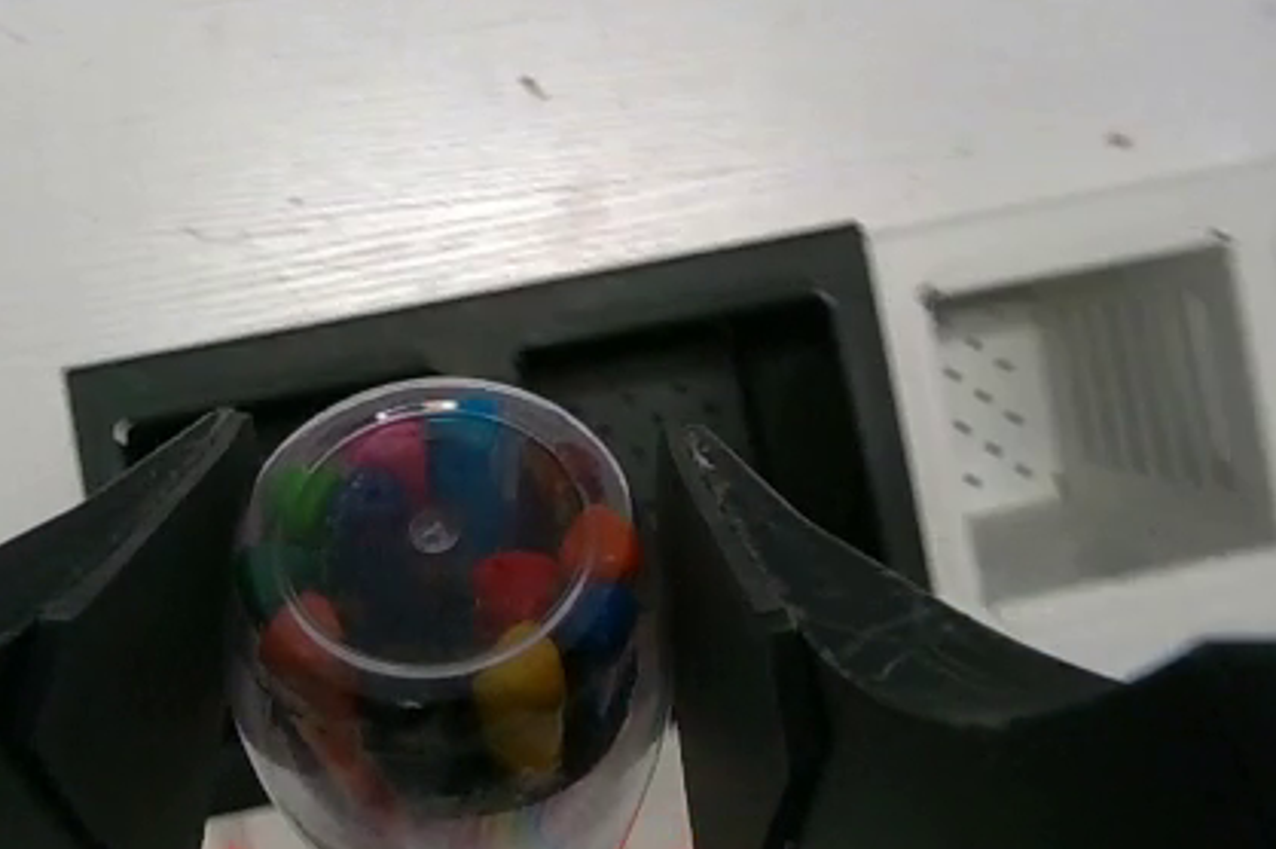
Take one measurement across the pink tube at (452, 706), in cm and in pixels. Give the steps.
Actual span ≈ 4.7 cm
Edges: (233, 706), (667, 706)
Span in pixels = 667 - 233 = 434 px
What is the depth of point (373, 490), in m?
0.128
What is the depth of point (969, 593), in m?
0.275
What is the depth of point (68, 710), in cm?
8.6
